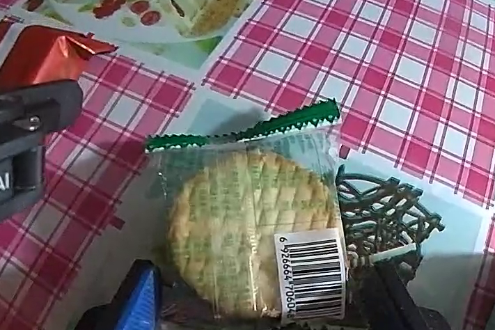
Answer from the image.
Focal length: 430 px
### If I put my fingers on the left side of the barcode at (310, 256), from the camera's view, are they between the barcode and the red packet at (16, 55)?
Yes.

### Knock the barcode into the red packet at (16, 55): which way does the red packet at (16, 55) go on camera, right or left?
Left.

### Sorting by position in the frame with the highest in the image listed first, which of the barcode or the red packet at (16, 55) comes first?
The red packet.

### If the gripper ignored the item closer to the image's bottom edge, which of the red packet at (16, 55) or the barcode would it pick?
The red packet.

